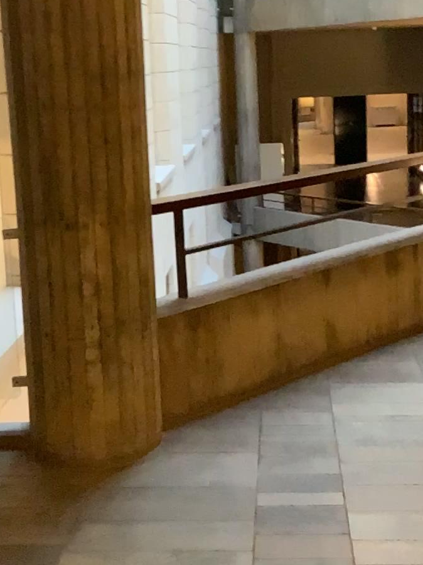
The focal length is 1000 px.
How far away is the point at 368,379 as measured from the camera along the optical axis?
187 inches

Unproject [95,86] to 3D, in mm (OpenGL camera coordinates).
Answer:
(-423, 712, -3608)

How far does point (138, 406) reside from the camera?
13.0ft

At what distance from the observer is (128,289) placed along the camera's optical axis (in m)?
3.81

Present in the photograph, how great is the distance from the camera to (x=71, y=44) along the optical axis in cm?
357

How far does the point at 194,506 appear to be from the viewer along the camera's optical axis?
3.50m

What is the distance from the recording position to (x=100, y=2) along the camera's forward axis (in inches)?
139

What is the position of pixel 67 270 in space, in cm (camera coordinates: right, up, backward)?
(-54, 5, -374)

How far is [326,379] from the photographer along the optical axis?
15.7ft

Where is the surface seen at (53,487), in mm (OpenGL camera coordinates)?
(-568, -732, -3690)

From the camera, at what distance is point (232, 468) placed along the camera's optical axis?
381 cm

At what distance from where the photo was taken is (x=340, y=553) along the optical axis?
3.14 meters
